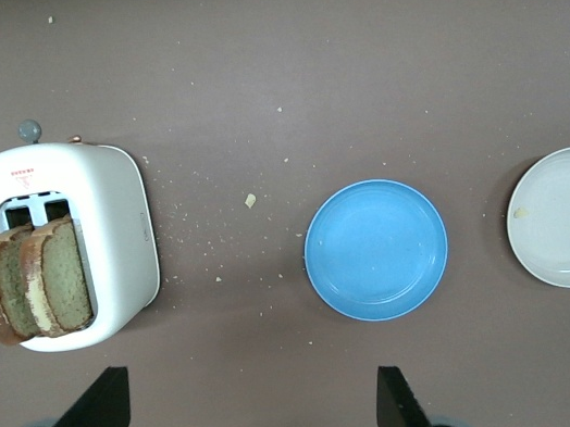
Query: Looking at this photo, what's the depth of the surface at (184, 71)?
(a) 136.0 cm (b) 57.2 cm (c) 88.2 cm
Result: b
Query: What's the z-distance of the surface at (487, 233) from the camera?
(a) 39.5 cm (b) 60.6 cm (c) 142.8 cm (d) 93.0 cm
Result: b
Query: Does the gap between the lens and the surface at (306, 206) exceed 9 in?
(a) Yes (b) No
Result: a
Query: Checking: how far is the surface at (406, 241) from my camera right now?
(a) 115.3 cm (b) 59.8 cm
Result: b
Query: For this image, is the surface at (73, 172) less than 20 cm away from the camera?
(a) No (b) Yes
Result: a
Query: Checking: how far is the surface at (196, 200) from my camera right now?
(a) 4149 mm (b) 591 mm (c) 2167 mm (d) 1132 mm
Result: b
